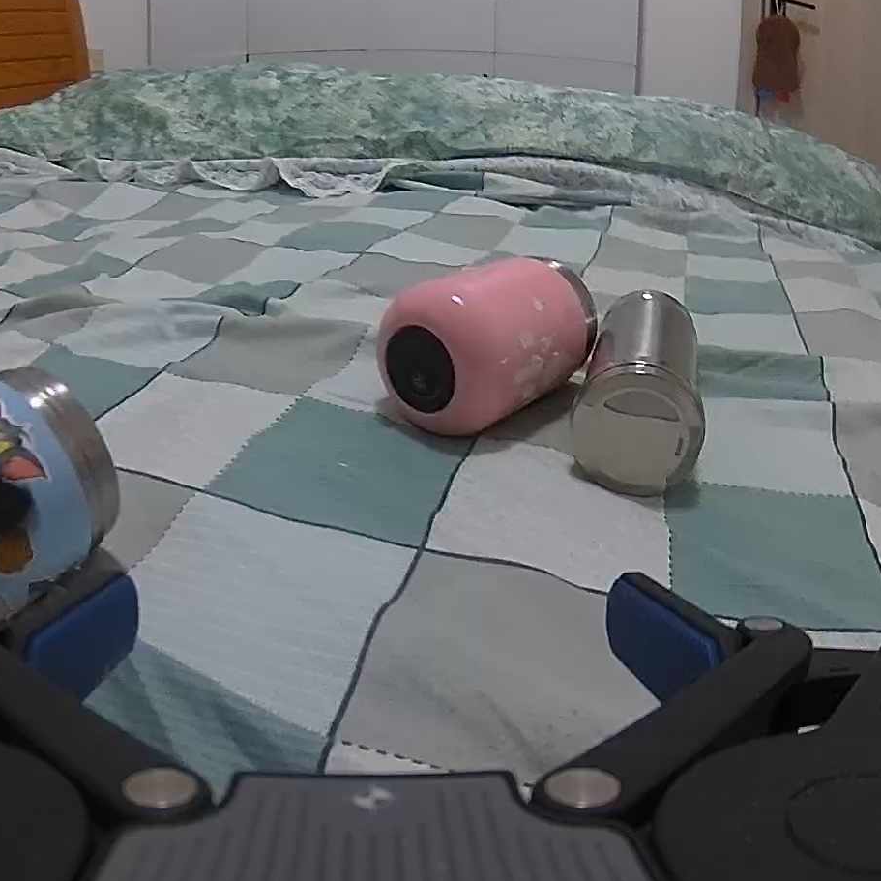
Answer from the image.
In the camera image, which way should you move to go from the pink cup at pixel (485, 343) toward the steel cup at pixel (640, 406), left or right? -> right
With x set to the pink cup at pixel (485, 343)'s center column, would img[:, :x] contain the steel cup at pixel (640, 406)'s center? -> no
